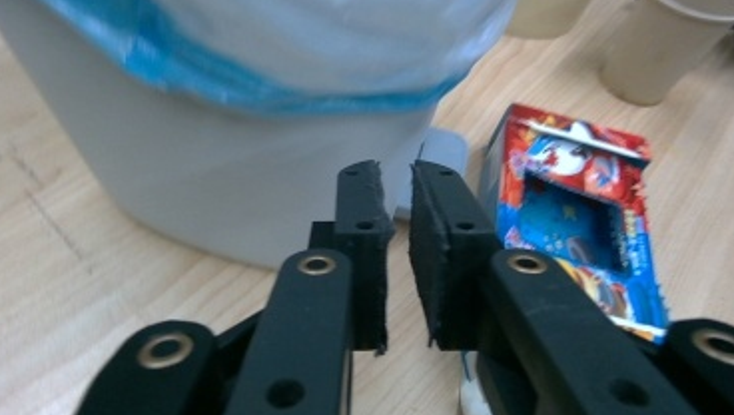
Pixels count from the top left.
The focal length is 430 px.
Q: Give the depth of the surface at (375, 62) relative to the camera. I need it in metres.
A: 0.122
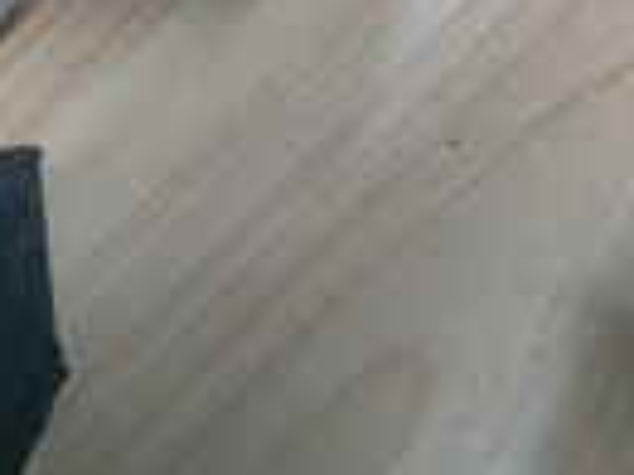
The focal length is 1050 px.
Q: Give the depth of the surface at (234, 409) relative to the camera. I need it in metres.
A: 0.102
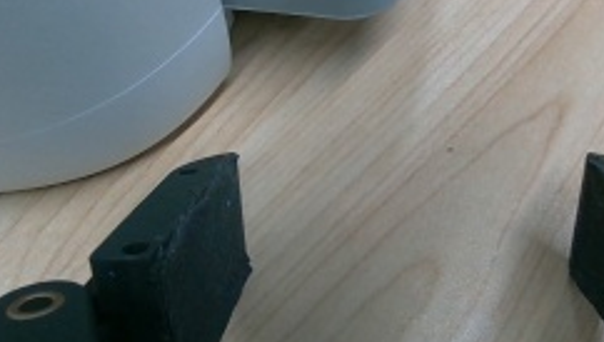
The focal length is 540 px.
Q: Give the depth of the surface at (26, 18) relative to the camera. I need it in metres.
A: 0.086
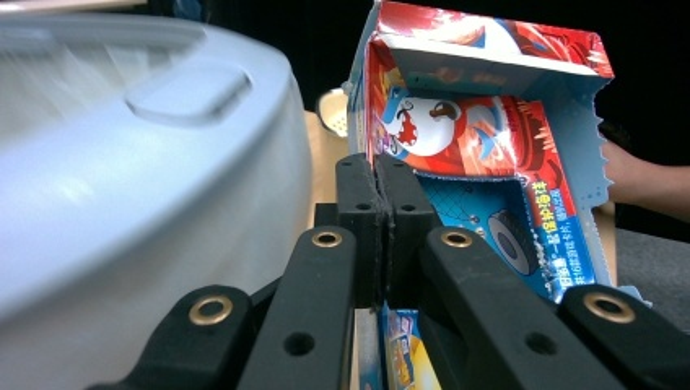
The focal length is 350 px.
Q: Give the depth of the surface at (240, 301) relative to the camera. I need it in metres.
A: 0.061
